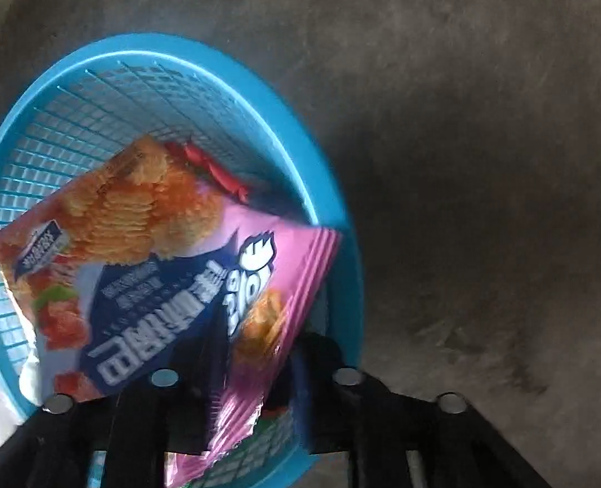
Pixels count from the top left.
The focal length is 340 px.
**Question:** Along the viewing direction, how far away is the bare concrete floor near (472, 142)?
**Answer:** 25.5 centimetres

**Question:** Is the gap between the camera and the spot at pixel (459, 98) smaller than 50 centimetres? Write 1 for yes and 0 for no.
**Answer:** 1

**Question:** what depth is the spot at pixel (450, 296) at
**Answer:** 26.4 centimetres

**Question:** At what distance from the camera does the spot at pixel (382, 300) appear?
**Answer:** 27.6 centimetres

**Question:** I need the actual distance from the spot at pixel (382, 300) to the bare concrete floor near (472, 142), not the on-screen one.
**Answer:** 15.3 centimetres

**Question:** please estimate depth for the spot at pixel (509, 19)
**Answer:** 23.7 centimetres

